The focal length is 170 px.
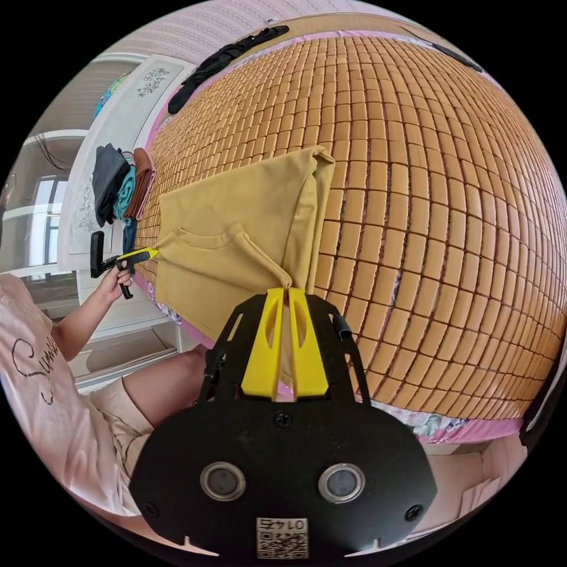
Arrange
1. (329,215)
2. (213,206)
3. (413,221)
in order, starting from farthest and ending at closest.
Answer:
1. (213,206)
2. (329,215)
3. (413,221)

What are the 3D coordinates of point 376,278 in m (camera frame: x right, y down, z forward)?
(0.098, -0.013, 0.161)

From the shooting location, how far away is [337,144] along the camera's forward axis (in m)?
0.159

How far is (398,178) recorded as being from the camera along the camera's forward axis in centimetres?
13.2

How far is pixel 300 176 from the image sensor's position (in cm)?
17.6

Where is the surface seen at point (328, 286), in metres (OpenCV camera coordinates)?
(0.051, -0.005, 0.189)

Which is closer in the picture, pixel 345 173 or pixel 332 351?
pixel 332 351

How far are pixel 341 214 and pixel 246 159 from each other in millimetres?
206

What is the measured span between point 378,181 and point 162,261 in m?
0.518

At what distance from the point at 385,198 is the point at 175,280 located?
1.458 feet

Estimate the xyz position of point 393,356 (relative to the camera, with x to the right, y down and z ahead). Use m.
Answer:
(0.125, 0.076, 0.157)

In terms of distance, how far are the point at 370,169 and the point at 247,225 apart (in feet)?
0.591

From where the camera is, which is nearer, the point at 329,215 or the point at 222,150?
the point at 329,215

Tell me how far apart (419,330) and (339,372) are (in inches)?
5.77

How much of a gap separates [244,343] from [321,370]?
1.50 inches

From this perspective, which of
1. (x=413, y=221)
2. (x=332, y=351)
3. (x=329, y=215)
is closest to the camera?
(x=332, y=351)

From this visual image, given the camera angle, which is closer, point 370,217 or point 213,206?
point 370,217

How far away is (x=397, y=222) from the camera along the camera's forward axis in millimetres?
142

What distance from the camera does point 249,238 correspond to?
0.228 m

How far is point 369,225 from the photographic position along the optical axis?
15.7 centimetres

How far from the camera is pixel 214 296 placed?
0.285 metres

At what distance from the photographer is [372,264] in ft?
0.528

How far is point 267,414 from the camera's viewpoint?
45 mm
